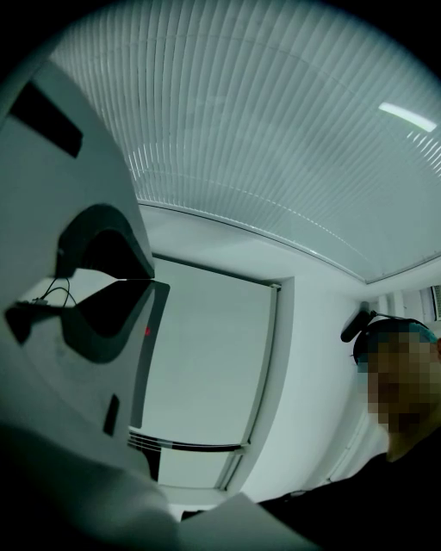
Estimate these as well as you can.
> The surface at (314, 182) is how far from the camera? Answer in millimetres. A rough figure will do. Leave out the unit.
278
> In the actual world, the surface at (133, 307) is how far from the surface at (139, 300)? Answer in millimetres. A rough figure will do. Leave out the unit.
7
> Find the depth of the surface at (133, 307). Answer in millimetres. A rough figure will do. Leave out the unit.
70
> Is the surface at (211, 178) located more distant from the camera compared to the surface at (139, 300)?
Yes.
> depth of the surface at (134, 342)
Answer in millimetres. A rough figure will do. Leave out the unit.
66
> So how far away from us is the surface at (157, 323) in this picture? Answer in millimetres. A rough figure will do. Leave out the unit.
524
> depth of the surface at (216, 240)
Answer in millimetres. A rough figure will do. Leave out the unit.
606
